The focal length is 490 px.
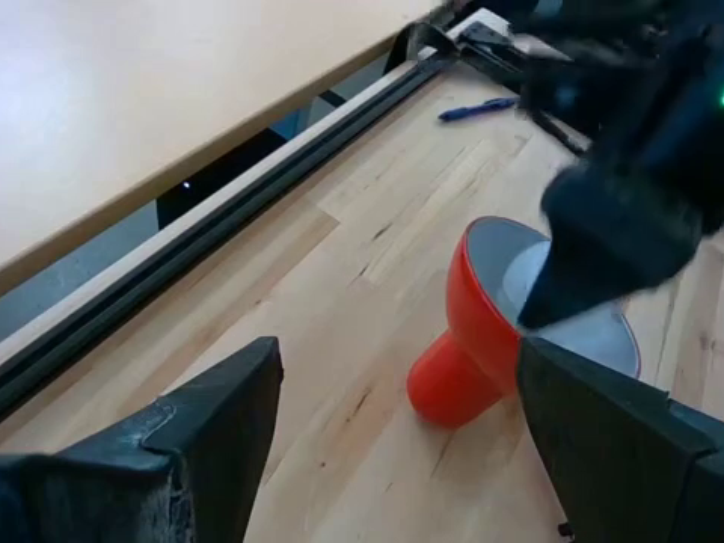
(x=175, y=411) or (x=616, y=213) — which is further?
(x=616, y=213)

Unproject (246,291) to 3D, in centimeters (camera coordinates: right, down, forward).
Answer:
(-8.9, 1.6, 37.7)

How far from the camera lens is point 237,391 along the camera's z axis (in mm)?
78

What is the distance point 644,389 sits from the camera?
0.259 ft

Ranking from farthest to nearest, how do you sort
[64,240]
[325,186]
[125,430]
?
[325,186], [64,240], [125,430]

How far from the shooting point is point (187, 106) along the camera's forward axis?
1.503 ft

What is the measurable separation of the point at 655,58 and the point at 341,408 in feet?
0.89

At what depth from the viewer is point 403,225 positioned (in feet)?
1.51

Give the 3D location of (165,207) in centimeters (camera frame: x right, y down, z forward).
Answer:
(-16.3, -5.3, 40.5)

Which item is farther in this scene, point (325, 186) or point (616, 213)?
point (325, 186)

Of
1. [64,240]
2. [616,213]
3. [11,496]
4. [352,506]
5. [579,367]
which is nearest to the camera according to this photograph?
[11,496]

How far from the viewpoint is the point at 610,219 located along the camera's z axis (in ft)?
0.59

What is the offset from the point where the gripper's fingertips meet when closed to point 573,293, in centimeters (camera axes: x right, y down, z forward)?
(9.1, -1.0, 12.3)

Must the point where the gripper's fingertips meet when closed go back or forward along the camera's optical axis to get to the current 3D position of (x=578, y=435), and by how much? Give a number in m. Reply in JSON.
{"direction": "back", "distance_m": 0.027}

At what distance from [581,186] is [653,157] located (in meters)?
0.06

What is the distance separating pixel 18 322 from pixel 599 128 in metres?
0.36

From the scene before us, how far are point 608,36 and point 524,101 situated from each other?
0.05 metres

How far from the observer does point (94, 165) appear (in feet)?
1.28

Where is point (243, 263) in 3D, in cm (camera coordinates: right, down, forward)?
(-9.5, -0.6, 39.1)

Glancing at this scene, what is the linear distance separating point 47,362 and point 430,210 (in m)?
0.34

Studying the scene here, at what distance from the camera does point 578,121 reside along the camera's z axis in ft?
0.77

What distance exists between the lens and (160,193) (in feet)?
1.36

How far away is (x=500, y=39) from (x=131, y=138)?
0.53m

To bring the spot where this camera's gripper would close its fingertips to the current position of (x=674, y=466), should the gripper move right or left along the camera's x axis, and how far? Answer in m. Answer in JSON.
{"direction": "right", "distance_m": 0.030}

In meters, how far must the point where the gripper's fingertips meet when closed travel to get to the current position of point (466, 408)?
0.23

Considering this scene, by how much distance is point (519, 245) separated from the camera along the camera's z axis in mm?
291

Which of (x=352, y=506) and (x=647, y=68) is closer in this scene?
(x=647, y=68)
